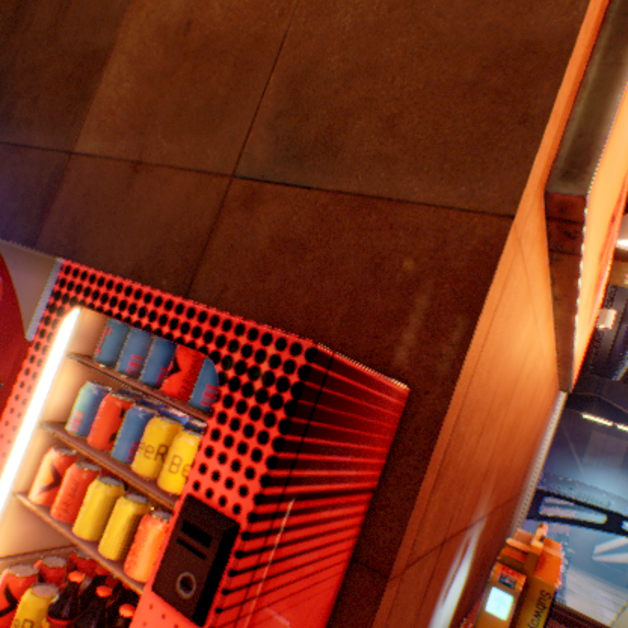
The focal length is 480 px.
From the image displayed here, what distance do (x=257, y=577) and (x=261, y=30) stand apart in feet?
9.37

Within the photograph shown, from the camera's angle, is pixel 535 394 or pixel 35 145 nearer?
pixel 35 145

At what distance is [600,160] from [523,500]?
8.05 metres

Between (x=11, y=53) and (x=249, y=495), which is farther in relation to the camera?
(x=11, y=53)

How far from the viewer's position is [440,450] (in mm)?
1922

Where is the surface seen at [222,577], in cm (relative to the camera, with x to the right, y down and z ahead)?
(-23, 66, 116)

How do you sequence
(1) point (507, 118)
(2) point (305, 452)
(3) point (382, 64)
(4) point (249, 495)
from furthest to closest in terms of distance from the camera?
(3) point (382, 64) > (1) point (507, 118) > (2) point (305, 452) > (4) point (249, 495)

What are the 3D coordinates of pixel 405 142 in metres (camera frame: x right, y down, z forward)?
(0.42, -0.77, 2.27)

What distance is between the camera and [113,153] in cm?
326

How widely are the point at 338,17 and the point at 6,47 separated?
325 centimetres

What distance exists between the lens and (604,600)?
32.4m

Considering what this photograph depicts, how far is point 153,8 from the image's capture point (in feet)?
11.4

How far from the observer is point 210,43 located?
310 cm

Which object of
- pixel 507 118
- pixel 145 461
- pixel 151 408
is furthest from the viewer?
pixel 507 118

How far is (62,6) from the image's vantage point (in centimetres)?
407

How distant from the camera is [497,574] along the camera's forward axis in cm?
372

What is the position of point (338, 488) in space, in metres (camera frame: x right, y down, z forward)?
(0.09, 0.59, 1.57)

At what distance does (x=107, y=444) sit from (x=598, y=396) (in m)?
41.4

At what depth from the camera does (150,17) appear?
3470 mm

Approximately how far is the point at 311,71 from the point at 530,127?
3.98ft

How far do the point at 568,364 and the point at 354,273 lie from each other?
4.49 metres

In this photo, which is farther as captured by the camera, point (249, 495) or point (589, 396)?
point (589, 396)

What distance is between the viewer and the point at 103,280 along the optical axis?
1.67m
